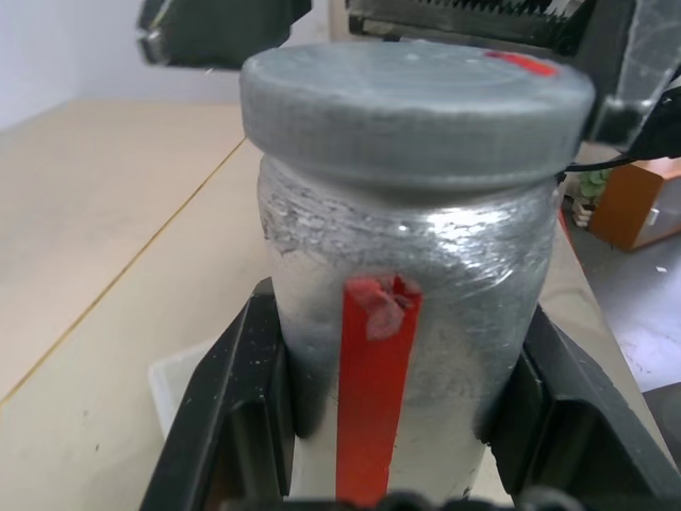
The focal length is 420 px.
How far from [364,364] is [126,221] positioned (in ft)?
1.400

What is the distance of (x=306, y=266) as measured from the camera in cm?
5.9

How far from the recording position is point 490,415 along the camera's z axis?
7.1 cm

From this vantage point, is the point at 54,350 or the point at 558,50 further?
the point at 54,350

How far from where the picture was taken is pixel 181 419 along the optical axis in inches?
2.33

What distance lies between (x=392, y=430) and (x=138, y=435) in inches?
8.54

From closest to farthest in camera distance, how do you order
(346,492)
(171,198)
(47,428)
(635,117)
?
(635,117) < (346,492) < (47,428) < (171,198)

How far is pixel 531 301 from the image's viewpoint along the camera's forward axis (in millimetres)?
62

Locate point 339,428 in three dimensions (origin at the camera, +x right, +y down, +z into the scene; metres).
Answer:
(0.000, 0.028, 0.067)

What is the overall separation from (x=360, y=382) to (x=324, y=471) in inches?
1.08

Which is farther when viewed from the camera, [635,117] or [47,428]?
[47,428]

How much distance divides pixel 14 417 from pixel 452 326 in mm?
293

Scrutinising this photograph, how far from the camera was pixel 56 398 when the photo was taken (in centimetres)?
25.4

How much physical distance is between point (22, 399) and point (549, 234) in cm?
31.2

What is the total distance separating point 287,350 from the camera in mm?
70

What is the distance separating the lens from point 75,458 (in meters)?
0.223

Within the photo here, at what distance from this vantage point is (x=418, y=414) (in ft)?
0.212

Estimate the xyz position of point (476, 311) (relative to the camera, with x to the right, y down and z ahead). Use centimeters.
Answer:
(1.9, 0.7, 5.7)

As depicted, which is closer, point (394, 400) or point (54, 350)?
point (394, 400)

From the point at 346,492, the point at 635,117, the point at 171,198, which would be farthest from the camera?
the point at 171,198

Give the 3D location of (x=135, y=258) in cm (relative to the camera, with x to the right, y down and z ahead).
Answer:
(-18.5, 0.0, 37.3)

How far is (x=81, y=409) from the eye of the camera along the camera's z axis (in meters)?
0.247

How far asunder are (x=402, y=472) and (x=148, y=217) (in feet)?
1.374
